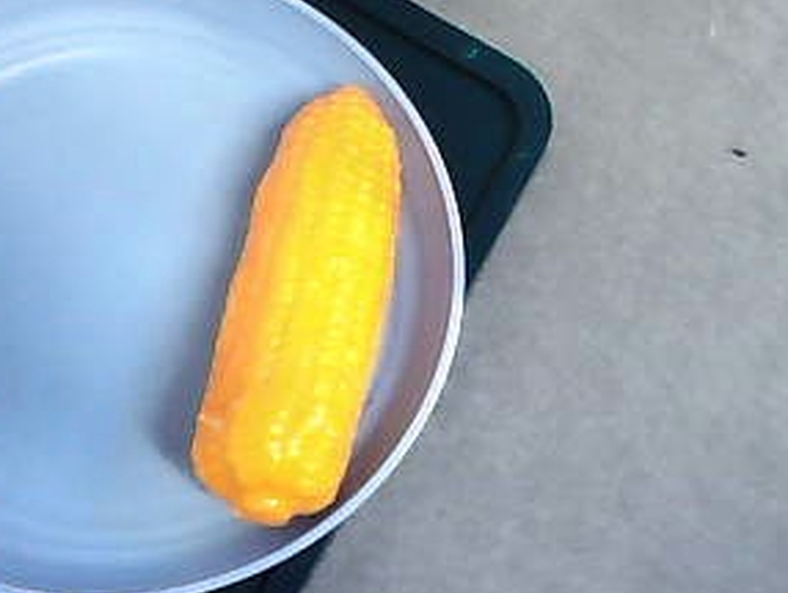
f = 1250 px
Q: Longest side of the corn — how long?
[A] 5.5 in [B] 2.7 in
A: [A] 5.5 in
Q: Can the hand, opened 0.77 in, get around the corn?
[A] Yes [B] No
A: [B] No
Q: distance from camera to the corn?
[A] 14.2 in [B] 20.1 in
A: [A] 14.2 in
